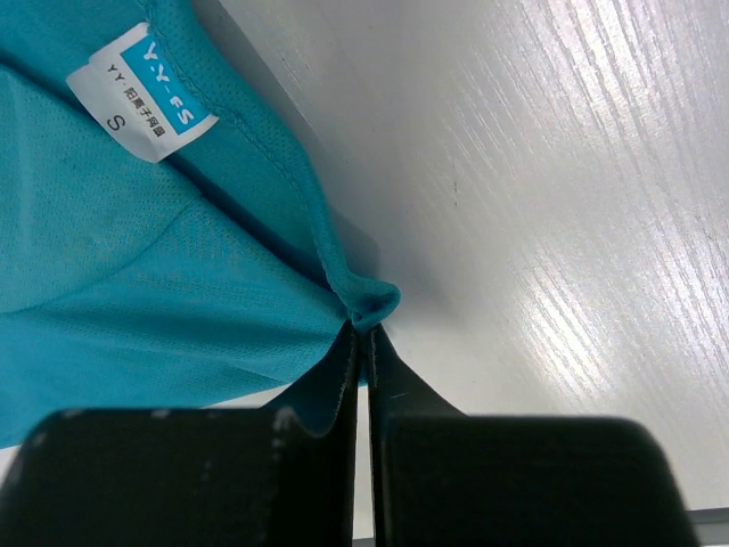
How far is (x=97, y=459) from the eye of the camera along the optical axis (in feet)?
0.107

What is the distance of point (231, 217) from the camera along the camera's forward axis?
0.130 m

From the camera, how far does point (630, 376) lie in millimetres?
156

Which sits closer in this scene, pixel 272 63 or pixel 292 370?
pixel 272 63

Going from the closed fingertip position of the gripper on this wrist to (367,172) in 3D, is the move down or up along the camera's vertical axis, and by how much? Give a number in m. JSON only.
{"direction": "up", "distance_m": 0.044}

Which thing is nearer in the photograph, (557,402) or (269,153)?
(269,153)

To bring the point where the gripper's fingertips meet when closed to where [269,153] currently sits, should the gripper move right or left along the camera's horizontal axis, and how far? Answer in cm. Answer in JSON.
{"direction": "left", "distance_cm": 2.5}

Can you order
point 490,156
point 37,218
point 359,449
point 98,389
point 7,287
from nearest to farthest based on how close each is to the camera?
point 359,449
point 490,156
point 37,218
point 7,287
point 98,389

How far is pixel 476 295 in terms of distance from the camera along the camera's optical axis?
140mm

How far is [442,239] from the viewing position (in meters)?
0.127

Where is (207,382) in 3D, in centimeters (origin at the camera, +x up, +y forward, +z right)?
(-4.3, 18.1, -6.6)

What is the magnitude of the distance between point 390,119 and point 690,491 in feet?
0.730

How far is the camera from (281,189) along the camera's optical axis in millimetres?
123

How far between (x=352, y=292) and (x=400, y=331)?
2.6 cm

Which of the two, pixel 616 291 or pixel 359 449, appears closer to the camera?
pixel 359 449

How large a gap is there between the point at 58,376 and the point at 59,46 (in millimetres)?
145

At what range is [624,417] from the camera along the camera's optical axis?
6.92 inches

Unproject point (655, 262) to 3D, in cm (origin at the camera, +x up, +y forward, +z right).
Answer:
(0.4, 12.2, 7.9)

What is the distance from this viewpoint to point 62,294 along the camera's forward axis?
0.150 m

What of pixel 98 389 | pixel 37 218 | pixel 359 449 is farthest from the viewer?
pixel 98 389

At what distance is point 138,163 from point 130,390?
11.7 centimetres

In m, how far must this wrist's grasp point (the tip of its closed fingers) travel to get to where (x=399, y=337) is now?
0.014

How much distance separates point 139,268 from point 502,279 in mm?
114

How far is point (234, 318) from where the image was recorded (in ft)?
0.502

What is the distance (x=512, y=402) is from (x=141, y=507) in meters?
0.164

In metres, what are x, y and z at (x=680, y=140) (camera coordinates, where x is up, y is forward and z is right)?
(0.031, 0.100, 0.070)

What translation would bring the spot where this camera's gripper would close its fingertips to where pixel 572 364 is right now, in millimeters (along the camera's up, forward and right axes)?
(-14, 6, 72)
